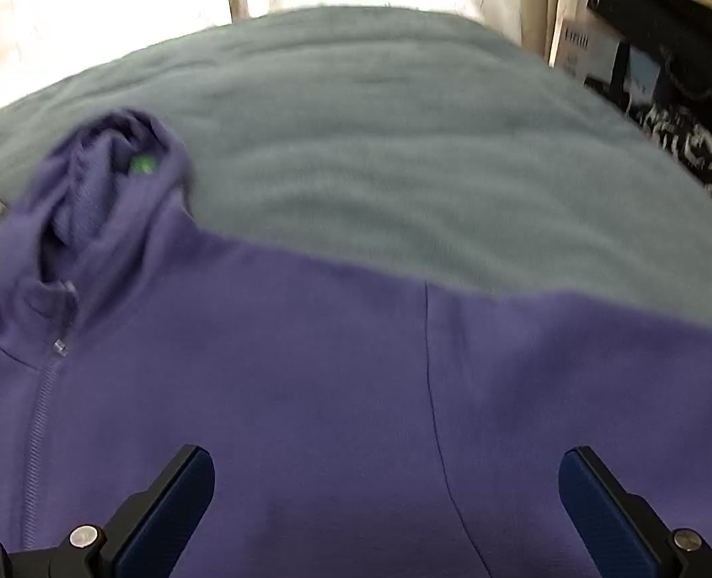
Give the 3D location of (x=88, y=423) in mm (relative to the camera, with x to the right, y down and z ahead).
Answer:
(-144, 67, 178)

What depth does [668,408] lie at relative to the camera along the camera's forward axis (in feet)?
0.54

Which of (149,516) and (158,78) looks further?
(158,78)

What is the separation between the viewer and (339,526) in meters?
0.14

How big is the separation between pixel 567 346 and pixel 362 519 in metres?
0.13

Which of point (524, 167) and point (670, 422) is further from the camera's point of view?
point (524, 167)

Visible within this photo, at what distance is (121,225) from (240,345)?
0.452 ft

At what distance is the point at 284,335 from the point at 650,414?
0.20m

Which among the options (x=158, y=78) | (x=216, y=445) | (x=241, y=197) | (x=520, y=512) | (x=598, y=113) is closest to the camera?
(x=520, y=512)

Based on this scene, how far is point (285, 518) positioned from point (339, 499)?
2.4 centimetres

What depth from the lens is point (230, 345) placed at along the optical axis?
210 millimetres

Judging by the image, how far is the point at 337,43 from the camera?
588 millimetres

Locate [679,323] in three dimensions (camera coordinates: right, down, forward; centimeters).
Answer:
(20.1, 1.6, 20.0)

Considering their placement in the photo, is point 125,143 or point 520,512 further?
point 125,143

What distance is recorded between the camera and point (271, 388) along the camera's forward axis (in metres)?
0.19

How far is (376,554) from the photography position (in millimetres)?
136

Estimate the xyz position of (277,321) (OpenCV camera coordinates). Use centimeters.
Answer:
(-4.2, 1.7, 22.0)

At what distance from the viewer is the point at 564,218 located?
28.6 cm

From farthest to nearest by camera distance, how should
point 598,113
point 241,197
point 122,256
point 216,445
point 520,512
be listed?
point 598,113, point 241,197, point 122,256, point 216,445, point 520,512

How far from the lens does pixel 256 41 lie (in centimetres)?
64.1

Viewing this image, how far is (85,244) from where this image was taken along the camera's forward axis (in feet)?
0.83

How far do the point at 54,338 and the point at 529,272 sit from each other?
31.4 cm

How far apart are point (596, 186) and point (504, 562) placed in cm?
31.4
